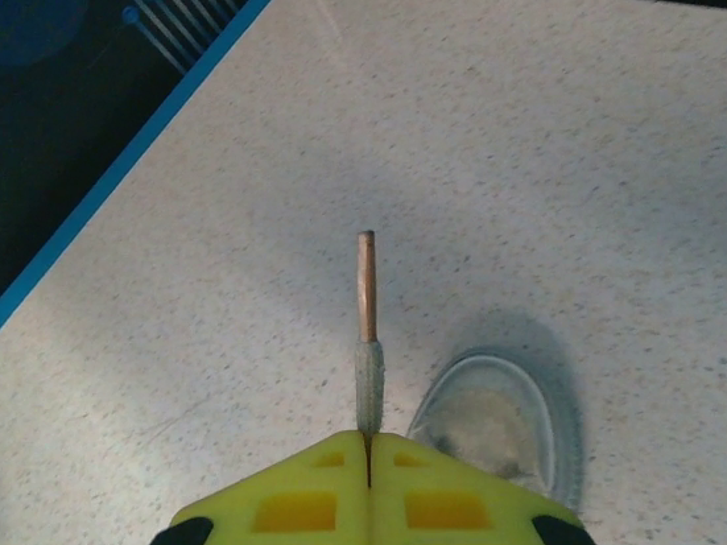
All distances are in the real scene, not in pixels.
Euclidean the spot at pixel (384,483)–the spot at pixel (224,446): 36.4 centimeters
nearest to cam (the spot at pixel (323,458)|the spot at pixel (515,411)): the spot at pixel (323,458)
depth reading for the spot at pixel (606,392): 31.1 centimeters
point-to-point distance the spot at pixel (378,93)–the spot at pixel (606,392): 34.1 centimeters
